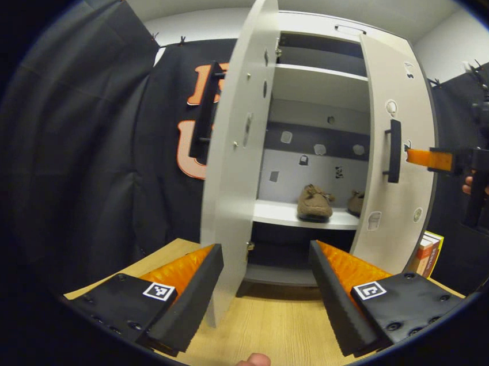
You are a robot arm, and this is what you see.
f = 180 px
Judging by the image, how wide do you think the brown shoe at pixel (313,205) is? Report lengths in centimetres.

Approx. 8.3 centimetres.

Out of the black handle at pixel (395,145) and the brown shoe at pixel (313,205), which is closer in?

The black handle.

Kindly provide the distance between the brown shoe at pixel (313,205) and the black handle at pixel (395,145). Report lengths in centimetres.

Approx. 25.6 centimetres.

